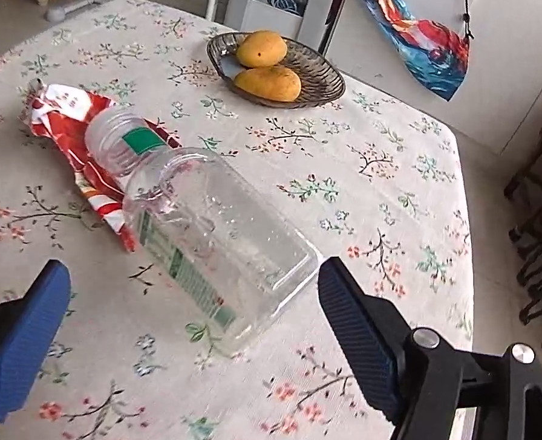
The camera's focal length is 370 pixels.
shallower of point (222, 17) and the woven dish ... The woven dish.
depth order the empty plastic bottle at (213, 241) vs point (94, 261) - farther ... Point (94, 261).
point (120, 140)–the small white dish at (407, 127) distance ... No small white dish in this image.
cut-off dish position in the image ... Not in view.
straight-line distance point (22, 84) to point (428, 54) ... 116.3 cm.
